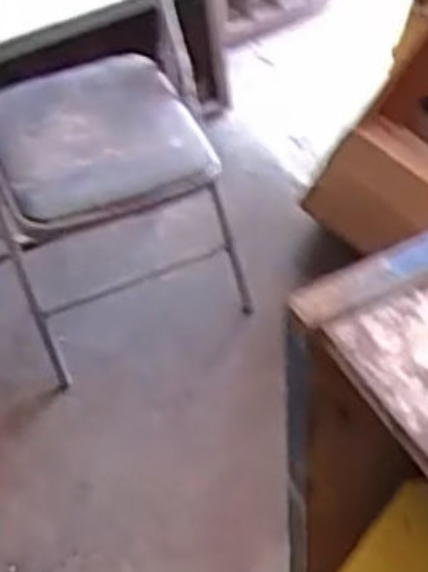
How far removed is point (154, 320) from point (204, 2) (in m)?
0.69

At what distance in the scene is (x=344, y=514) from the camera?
1.26 m

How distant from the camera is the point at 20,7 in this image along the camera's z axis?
5.423 feet

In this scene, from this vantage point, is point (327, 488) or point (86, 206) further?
point (86, 206)

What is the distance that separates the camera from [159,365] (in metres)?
1.71

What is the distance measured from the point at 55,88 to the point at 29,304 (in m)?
0.42

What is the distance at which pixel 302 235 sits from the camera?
6.013 ft

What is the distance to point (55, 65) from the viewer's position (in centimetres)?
175.0

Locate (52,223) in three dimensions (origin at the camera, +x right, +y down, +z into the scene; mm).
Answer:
(-251, -96, 1448)

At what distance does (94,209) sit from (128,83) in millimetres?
287

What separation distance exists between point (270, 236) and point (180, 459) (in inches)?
18.54

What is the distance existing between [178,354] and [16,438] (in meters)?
0.33

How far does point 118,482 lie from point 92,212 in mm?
506

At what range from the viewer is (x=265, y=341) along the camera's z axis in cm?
170.8

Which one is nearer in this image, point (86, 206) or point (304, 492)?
point (304, 492)

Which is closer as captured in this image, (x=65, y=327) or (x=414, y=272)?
(x=414, y=272)

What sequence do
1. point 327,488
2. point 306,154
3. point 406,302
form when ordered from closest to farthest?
point 406,302 → point 327,488 → point 306,154

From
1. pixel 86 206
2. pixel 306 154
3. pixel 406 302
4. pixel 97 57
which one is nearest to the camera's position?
pixel 406 302

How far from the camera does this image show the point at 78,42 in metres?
1.70

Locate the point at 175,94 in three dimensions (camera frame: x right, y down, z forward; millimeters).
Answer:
(-66, -330, 1595)

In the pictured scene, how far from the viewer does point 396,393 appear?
83.6cm

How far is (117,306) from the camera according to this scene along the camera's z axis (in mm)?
1742

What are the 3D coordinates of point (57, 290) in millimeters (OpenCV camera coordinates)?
(-295, 8, 1750)
